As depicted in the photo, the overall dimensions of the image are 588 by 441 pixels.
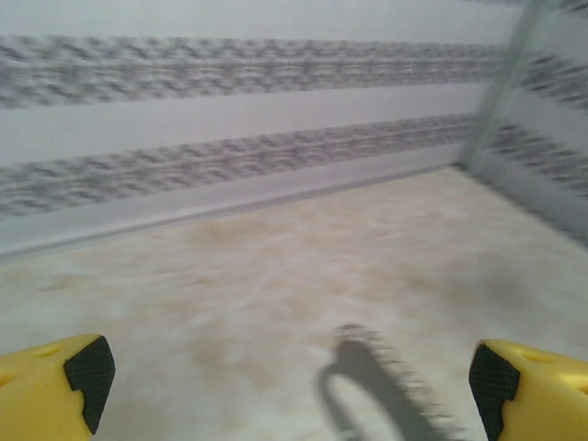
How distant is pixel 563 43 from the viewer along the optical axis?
63.5cm

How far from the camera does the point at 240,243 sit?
0.502 m

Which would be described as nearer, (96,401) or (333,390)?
(96,401)

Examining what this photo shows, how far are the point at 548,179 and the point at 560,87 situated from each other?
0.556ft

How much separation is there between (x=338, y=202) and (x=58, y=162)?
0.407m

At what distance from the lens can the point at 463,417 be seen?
1.116 ft

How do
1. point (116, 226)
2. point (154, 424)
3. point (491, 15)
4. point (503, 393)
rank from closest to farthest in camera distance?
point (503, 393)
point (154, 424)
point (116, 226)
point (491, 15)

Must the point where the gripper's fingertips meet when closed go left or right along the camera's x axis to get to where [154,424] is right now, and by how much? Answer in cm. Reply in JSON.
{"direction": "left", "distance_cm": 11.4}

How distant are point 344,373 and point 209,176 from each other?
33.1 cm

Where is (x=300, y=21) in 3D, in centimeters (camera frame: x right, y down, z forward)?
(1.7, -26.7, 47.5)

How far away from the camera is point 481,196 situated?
69.2cm

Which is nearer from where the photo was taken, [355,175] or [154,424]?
[154,424]

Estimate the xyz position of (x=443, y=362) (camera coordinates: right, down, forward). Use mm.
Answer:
(167, 150, 387)

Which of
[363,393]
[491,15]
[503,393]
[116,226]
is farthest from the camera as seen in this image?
[491,15]

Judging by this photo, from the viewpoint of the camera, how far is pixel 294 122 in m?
0.560

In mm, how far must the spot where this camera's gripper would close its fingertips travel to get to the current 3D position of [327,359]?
302

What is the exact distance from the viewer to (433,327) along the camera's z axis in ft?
1.390

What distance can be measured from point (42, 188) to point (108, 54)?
0.180m

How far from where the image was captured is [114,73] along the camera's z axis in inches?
15.84

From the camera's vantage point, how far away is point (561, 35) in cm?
63.5

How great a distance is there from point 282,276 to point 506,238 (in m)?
0.390

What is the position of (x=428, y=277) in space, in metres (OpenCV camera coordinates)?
(0.192, 0.073, 0.492)

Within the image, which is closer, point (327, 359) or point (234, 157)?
point (327, 359)

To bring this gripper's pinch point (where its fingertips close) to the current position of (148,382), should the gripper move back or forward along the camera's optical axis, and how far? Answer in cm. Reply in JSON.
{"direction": "forward", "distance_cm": 23.9}

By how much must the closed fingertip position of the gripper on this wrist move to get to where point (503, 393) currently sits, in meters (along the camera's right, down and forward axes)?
(0.048, 0.004, -0.013)

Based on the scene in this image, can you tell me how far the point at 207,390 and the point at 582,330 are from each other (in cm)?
45.9

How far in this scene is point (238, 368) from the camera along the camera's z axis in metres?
0.355
